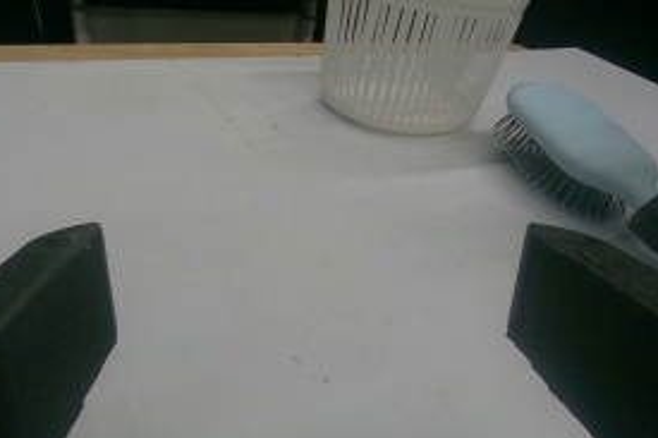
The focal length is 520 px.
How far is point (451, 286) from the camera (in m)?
0.25
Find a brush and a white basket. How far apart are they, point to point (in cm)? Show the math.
Brush: pixel (580, 161), depth: about 30.1 cm
White basket: pixel (415, 51), depth: about 32.9 cm
Difference in the image plane: about 11.8 cm
Depth difference = 32.9 - 30.1 = 2.8 cm
Distance = sqrt(difference in the image plane^2 + depth difference^2) = sqrt(11.8^2 + 2.8^2) = 12.1 cm
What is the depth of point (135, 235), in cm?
23.9
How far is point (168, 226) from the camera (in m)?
0.25
